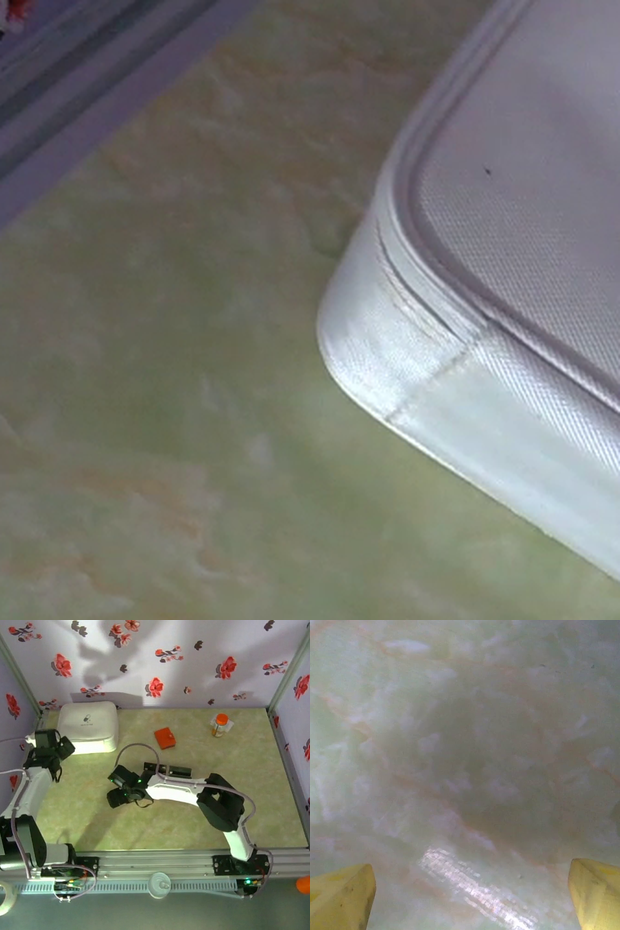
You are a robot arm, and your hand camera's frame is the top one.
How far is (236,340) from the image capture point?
28.6 cm

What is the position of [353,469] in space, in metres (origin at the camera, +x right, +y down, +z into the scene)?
(0.017, 0.061, 0.275)

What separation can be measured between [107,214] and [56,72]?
0.299 feet

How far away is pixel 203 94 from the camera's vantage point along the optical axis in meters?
0.331

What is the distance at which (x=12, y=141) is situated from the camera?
1.011 feet

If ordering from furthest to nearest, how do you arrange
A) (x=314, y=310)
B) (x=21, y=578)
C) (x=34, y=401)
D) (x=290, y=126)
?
(x=290, y=126), (x=314, y=310), (x=34, y=401), (x=21, y=578)

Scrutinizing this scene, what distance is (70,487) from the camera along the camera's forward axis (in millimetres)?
249

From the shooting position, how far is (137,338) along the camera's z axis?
0.277 meters

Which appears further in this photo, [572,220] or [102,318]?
[102,318]

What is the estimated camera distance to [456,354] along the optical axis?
0.715 ft

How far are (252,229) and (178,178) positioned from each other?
38 millimetres

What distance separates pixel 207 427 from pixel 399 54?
0.213 m

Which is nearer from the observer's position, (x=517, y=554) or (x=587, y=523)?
(x=587, y=523)

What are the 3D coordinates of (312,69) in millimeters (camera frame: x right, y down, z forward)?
(1, -113, 351)

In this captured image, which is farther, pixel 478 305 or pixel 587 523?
pixel 587 523

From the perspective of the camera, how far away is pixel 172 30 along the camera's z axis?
14.19 inches

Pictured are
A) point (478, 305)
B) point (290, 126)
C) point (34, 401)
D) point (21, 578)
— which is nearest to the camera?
point (478, 305)

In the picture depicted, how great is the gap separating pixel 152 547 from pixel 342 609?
0.071 m

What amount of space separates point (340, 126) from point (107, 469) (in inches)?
7.34

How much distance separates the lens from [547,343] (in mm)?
209

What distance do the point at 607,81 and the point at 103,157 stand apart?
0.196 m

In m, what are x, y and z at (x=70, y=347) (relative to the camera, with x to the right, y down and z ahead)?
(-0.090, 0.014, 0.270)

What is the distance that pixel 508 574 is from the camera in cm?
27.1
